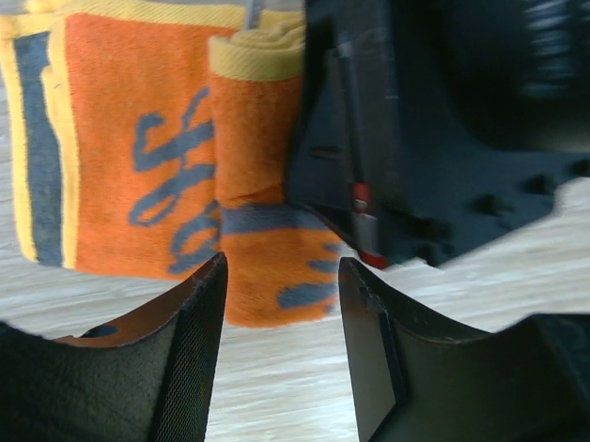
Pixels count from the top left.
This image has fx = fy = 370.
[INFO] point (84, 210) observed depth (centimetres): 17
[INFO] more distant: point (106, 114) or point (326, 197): point (106, 114)
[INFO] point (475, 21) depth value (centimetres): 5
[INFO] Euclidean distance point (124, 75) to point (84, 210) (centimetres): 7
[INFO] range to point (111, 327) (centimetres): 8
